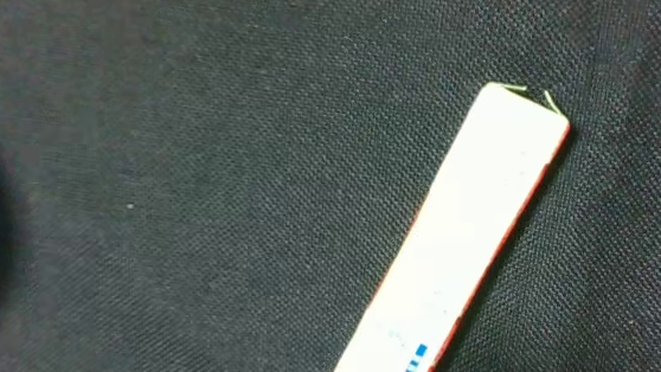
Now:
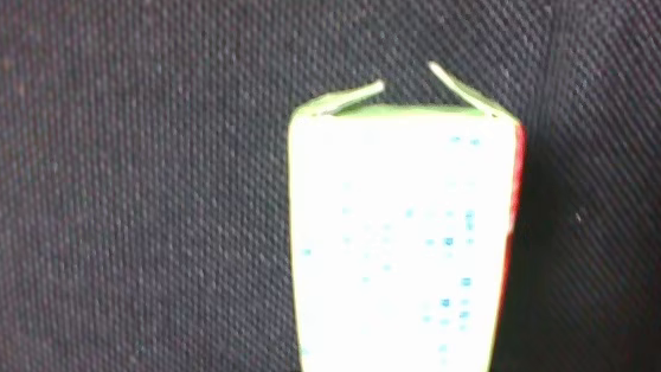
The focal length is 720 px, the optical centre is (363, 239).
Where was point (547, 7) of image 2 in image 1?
[592, 47]
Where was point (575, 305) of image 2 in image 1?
[607, 250]
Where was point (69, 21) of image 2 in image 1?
[300, 47]
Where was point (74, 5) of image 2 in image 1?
[304, 38]
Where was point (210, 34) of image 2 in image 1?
[379, 57]
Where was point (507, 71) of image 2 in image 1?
[564, 86]
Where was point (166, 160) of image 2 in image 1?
[345, 133]
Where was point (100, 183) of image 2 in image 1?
[305, 145]
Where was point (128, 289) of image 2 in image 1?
[313, 214]
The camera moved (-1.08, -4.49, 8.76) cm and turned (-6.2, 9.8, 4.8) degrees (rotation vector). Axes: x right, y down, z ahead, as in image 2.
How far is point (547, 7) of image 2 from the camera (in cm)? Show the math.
Match in image 1: (592, 47)
Lens distortion: small
With the camera's turn undone = (592, 47) rotated by (6.2, -9.8, -4.8) degrees = (448, -44)
Parallax in x = 448 - 547 = -99 px
Pixels from centre = 448 - 363 = 85 px
Depth = (focal length * move right - pixels from centre * move ahead) / parallax = (720 * (-1.08) - 85 * 8.76) / (-99) = (-777.6 - 744.6) / (-99) = -1522.2 / (-99) = 15.4 cm
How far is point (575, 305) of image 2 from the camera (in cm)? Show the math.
Match in image 1: (607, 250)
Lens distortion: small
With the camera's turn undone = (607, 250) rotated by (6.2, -9.8, -4.8) degrees = (474, 158)
Parallax in y = 158 - 305 = -147 px
Pixels from centre = 158 - 239 = -81 px
Depth = (focal length * move down - pixels from centre * move ahead) / parallax = (720 * (-4.49) - (-81) * 8.76) / (-147) = (-3232.8 - (-709.56)) / (-147) = -2523.24 / (-147) = 17.2 cm
